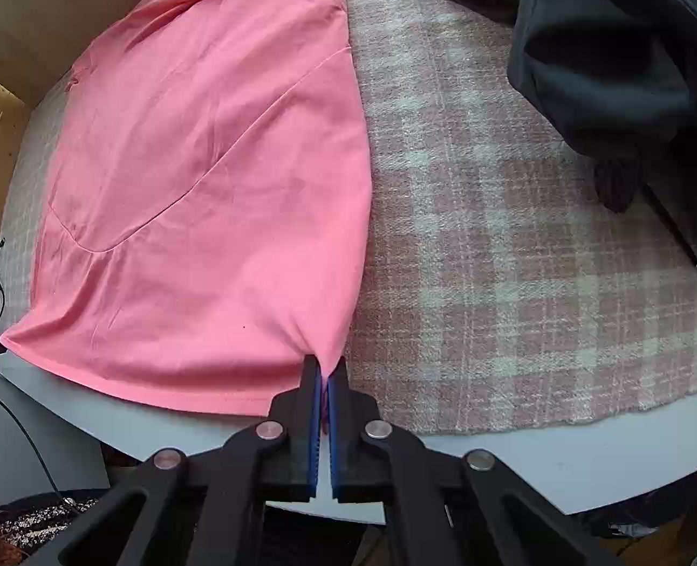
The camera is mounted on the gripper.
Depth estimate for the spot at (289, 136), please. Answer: 19.5 cm
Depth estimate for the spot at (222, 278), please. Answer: 20.3 cm
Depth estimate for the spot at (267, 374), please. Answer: 18.0 cm
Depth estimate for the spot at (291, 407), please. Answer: 9.4 cm
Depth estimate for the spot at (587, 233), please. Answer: 14.6 cm
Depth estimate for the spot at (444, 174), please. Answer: 17.2 cm
